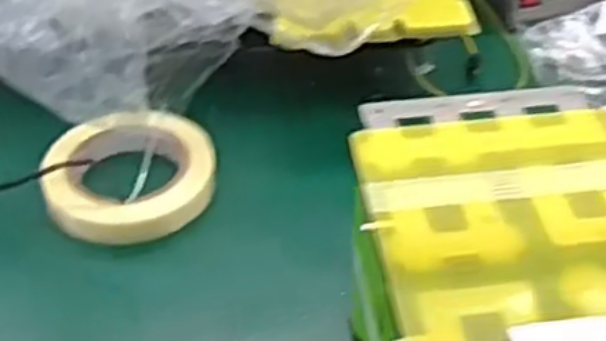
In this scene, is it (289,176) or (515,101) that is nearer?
(515,101)

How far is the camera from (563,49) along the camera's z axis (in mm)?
736

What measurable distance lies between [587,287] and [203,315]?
0.263 m

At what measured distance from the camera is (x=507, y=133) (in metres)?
0.474

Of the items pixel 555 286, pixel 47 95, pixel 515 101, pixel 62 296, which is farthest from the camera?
pixel 47 95

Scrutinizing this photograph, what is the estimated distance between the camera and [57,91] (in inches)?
25.95

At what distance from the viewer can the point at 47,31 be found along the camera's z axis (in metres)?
0.646

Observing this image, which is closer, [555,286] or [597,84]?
[555,286]

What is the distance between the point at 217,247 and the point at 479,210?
249mm

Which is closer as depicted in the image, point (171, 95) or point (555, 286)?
point (555, 286)

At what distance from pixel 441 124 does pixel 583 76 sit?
290 mm

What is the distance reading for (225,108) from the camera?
2.349 feet

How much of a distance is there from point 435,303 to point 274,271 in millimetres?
232

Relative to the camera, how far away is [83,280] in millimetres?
610

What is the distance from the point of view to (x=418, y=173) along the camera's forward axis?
0.453 meters

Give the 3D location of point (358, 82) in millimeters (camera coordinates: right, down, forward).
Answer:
(43, -68, 720)

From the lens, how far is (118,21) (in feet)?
2.179

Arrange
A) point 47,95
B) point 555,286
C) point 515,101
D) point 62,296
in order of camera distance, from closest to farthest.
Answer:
point 555,286, point 515,101, point 62,296, point 47,95

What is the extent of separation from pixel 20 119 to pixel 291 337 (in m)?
0.309

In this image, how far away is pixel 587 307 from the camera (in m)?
0.386

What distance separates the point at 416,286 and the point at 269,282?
0.217 metres

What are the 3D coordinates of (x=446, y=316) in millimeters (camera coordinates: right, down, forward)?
(60, 62, 385)

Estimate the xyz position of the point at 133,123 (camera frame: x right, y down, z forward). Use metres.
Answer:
(-0.119, -0.033, 0.653)
